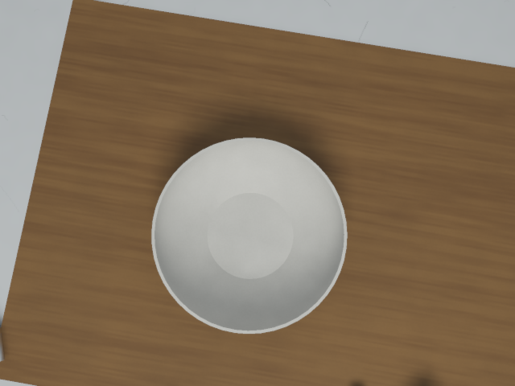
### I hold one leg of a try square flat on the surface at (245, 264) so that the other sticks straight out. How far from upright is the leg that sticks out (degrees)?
~0°

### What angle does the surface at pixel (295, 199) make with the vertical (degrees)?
~54°

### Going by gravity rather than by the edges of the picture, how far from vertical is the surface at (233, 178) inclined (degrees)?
~53°

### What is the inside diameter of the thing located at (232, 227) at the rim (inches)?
~3.7 inches

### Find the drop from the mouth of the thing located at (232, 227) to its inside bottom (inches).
~1.1 inches

